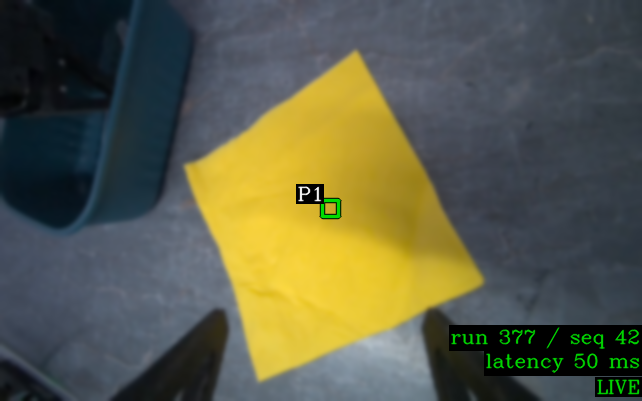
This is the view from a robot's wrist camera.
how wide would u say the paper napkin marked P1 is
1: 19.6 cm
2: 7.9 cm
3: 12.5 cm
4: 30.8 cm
1
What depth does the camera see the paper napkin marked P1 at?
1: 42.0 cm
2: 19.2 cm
2
